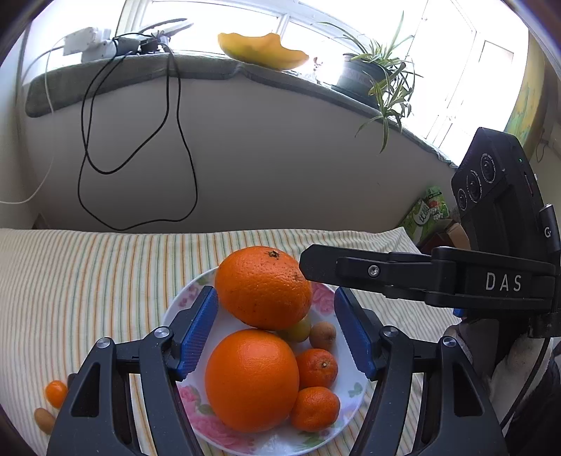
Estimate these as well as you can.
Q: Camera-to-surface at (268, 197) range?
A: ~19.2 inches
Q: depth of the green box at (426, 214)
A: ~25.7 inches
Q: In this picture, how far from the camera is the surface at (425, 335)?
A: ~9.1 inches
Q: How far back from the lens is the surface at (374, 222)?
A: ~27.7 inches
Q: If I'm looking through this camera, how far away is the surface at (245, 265)?
A: ~5.5 inches
Q: Quick one: the surface at (141, 245) nearer the lens than the surface at (136, 128)? Return a boolean.
A: True
Q: What's the camera's distance to the surface at (157, 188)?
A: ~14.7 inches
